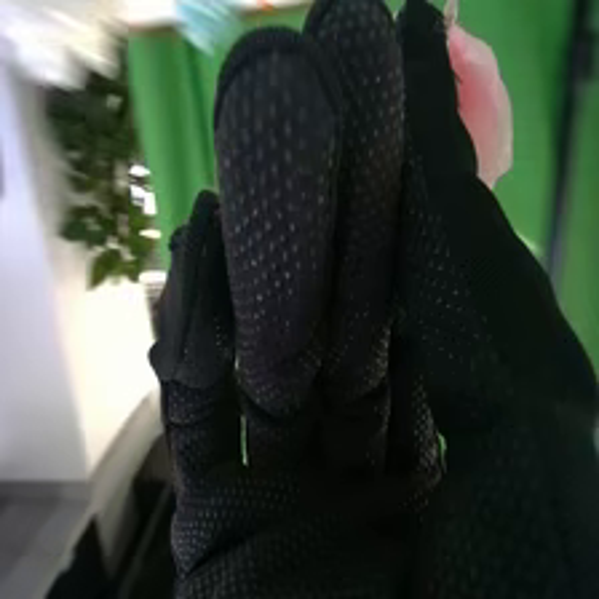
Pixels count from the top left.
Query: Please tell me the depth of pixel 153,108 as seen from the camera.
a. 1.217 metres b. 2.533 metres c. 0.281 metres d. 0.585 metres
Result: a
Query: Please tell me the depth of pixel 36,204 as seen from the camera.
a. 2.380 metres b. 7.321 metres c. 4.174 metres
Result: a
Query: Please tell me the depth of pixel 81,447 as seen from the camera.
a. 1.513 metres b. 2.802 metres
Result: b
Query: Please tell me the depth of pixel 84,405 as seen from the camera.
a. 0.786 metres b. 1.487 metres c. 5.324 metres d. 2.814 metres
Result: d
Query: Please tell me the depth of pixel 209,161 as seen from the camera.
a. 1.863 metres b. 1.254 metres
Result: b
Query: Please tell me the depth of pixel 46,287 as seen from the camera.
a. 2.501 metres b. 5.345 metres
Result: a
